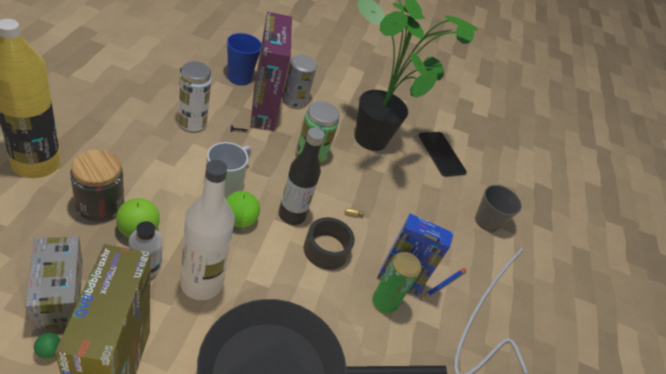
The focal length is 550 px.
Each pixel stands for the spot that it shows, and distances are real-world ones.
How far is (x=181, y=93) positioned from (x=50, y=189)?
1.056 feet

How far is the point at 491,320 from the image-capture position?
3.584 ft

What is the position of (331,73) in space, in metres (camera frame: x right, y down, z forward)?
(-0.003, -0.315, 1.528)

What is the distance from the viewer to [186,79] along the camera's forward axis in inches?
44.98

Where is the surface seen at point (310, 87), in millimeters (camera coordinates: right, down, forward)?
(-56, -245, 1357)

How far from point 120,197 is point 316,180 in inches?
14.34

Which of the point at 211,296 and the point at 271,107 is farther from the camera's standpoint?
the point at 271,107

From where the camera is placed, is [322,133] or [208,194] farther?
[322,133]

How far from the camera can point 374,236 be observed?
1.166m

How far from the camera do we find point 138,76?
52.17 inches

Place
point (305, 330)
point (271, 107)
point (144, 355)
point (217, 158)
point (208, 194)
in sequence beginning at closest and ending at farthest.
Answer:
point (208, 194) < point (144, 355) < point (305, 330) < point (217, 158) < point (271, 107)

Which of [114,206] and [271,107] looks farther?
[271,107]

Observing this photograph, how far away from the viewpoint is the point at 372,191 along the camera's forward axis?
1.254 meters

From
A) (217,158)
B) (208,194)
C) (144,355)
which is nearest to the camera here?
(208,194)

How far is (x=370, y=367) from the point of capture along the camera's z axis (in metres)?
0.904

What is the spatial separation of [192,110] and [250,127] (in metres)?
0.154

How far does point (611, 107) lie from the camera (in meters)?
1.781

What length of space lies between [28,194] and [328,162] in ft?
2.030

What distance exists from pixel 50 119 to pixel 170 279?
0.364 metres

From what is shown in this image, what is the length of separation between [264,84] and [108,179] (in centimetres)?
40.7

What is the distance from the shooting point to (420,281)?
1.052 metres

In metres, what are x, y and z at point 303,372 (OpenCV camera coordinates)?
(-0.049, 0.311, 0.921)

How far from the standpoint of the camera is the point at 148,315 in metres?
0.849
